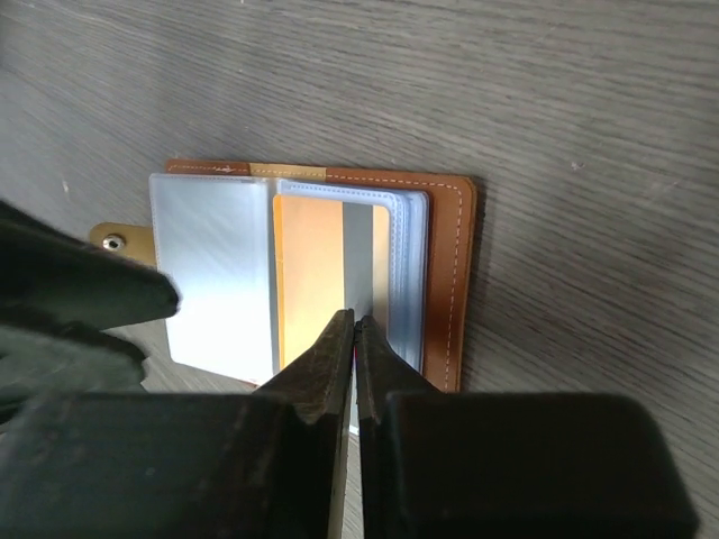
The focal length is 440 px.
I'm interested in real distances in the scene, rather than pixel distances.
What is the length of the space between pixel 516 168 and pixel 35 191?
1.363ft

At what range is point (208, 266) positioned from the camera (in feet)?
0.62

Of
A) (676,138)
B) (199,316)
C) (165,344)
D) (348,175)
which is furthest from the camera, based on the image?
(165,344)

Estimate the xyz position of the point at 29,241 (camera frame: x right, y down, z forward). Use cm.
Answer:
(-10.5, -0.9, 13.8)

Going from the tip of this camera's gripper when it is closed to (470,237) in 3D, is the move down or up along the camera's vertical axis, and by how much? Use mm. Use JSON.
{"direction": "up", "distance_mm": 27}

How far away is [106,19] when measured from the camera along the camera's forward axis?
246mm

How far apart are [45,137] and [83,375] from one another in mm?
299

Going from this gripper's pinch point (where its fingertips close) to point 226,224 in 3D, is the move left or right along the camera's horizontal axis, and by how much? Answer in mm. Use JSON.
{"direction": "left", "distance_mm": 53}

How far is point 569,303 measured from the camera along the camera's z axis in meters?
0.12

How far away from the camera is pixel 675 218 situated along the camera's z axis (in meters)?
0.10

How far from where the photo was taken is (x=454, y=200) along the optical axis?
0.13 m

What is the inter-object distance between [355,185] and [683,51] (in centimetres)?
9.0

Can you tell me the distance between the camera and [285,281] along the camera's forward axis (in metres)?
0.17

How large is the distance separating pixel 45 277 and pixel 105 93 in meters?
0.17

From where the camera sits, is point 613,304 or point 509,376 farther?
point 509,376

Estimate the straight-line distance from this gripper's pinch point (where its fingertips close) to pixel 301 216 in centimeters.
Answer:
4.1

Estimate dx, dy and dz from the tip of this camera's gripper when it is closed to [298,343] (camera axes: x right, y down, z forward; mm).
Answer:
(-22, 11, 24)

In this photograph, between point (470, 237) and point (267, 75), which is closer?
point (470, 237)

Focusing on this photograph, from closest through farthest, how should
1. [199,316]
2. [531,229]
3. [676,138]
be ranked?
1. [676,138]
2. [531,229]
3. [199,316]

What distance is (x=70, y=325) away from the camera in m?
0.12

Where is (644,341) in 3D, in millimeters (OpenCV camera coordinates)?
(70, 18, 108)

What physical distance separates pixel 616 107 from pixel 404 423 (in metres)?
0.10

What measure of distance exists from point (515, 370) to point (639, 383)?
3.2 centimetres

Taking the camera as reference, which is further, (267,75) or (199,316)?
(199,316)

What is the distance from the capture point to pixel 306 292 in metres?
0.16

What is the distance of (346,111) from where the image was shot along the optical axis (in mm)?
152

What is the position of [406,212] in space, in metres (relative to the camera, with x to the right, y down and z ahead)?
(0.013, -0.017, 0.130)
